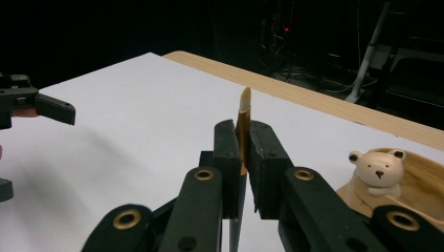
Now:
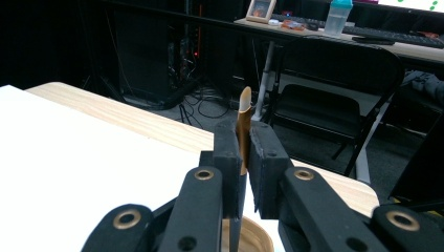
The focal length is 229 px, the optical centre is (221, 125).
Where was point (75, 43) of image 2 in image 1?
[179, 22]
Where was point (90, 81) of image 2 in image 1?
hidden
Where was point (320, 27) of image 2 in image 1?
out of view
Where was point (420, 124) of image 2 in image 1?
out of view
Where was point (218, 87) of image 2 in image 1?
[308, 65]
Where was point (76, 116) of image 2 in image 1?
[205, 75]
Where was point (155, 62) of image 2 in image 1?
[248, 38]
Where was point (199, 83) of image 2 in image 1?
[288, 60]
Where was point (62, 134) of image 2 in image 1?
[198, 89]
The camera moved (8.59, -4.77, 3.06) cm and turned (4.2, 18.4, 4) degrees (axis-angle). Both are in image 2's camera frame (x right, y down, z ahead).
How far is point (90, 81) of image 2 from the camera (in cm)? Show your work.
Match in image 1: hidden, so can't triangulate
Depth ≈ 148.0 cm
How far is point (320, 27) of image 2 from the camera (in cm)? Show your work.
Match in image 1: out of view, so can't triangulate
Depth ≈ 116.5 cm
